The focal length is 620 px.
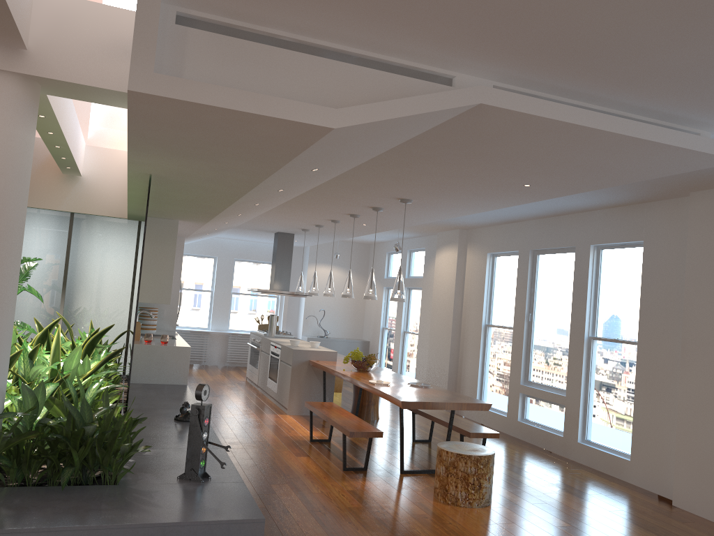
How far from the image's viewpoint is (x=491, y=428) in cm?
813

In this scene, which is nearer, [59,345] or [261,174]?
[261,174]

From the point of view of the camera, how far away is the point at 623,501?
5279 millimetres

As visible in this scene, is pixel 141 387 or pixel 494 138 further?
pixel 141 387

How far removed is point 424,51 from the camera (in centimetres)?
292

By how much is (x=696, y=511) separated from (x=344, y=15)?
15.9ft

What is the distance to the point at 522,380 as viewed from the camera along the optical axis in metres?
7.67

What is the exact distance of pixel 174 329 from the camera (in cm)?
956

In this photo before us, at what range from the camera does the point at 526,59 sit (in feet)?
9.58

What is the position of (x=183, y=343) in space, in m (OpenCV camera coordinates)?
(-2.12, 0.92, 7.56)

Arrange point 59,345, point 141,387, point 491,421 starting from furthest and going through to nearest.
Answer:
1. point 491,421
2. point 141,387
3. point 59,345

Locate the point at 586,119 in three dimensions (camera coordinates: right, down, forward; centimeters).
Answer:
(121, -78, 326)

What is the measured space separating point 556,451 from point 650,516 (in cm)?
198

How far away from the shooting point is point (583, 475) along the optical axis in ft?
19.8

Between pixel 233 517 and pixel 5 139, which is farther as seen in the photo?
pixel 5 139

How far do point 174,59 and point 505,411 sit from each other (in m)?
6.62

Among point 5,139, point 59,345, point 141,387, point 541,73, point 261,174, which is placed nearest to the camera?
point 541,73

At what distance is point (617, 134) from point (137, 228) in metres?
5.98

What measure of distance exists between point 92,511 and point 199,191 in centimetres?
261

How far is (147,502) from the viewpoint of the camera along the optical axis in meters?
3.21

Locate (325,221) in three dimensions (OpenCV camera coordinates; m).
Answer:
(-0.41, -0.62, 8.22)

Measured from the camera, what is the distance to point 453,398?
5.58m

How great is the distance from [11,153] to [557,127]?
295 cm
